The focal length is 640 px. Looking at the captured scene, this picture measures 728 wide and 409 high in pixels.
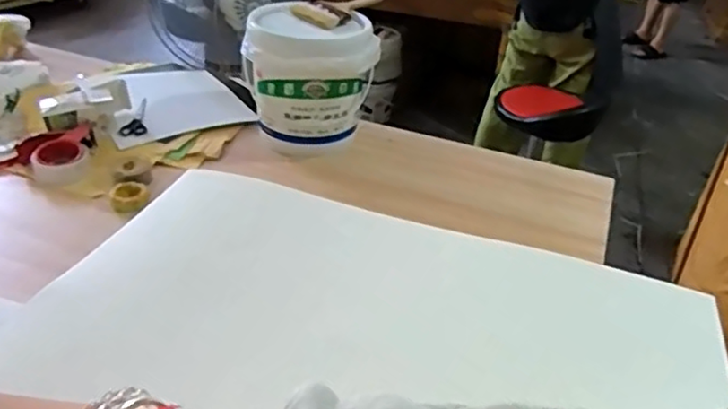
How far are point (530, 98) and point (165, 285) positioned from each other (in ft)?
6.608

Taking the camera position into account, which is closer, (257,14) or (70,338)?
(70,338)

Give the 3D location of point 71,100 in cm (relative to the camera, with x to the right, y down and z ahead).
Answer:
(-55.8, -19.7, 121.7)

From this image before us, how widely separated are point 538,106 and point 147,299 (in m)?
1.978

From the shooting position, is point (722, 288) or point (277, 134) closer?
point (277, 134)

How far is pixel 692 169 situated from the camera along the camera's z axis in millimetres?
2592

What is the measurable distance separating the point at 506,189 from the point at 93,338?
3.247 ft

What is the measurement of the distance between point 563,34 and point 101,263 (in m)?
2.026

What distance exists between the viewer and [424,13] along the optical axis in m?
2.700

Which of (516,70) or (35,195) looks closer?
(35,195)

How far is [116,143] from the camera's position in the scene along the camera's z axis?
49.70 inches

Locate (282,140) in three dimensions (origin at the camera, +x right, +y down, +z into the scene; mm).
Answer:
(-168, -133, 1325)

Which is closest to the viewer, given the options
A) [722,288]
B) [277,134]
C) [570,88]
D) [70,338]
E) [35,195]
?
[70,338]

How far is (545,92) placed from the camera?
2291 mm

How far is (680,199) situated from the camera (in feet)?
8.207

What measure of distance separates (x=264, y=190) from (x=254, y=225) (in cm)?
2.6

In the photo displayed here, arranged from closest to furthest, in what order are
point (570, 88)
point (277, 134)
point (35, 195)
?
point (35, 195), point (277, 134), point (570, 88)

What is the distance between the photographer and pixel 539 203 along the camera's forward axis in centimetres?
124.4

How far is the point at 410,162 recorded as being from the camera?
1.339 m

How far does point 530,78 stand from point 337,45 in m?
1.276

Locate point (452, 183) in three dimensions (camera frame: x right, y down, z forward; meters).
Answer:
(0.180, -0.043, 1.304)

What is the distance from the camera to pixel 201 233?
17.05 inches

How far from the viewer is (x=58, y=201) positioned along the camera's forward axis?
1168mm
